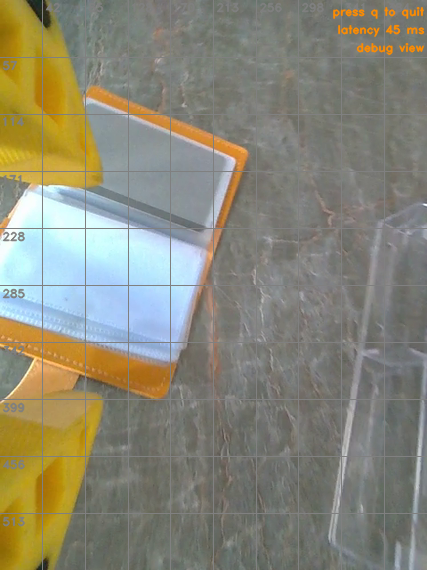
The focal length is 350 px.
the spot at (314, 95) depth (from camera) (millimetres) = 270
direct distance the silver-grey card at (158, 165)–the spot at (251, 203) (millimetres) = 61
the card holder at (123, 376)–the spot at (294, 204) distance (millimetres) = 152
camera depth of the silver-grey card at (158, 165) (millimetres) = 202
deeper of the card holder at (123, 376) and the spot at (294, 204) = spot at (294, 204)
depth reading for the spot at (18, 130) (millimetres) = 62
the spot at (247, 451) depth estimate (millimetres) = 171
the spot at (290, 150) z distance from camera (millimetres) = 244
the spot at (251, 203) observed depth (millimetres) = 220
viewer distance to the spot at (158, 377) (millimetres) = 167
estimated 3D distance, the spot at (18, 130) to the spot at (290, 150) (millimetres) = 214
